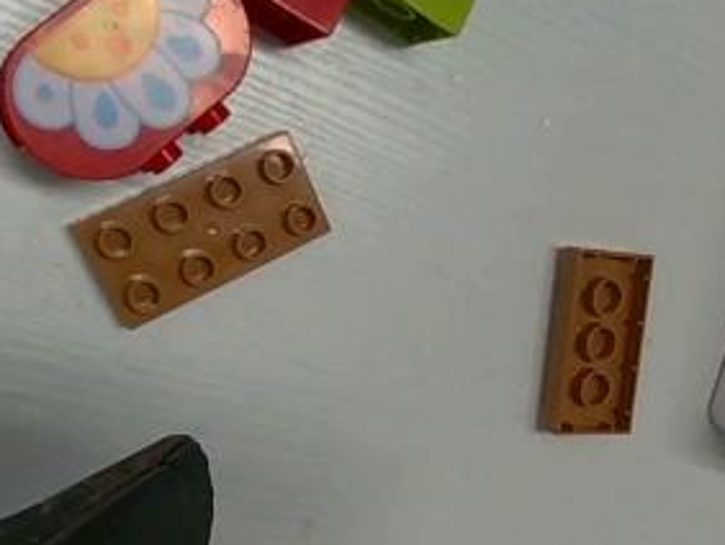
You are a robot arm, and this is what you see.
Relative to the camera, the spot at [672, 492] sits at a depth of 37.1 cm.
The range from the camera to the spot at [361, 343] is 31.8 cm.
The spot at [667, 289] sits 35.9 cm from the camera.
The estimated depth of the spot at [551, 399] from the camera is 33.7 cm.
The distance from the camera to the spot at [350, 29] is 30.6 cm.
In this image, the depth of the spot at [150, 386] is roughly 29.6 cm.
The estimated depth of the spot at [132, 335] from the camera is 29.3 cm.
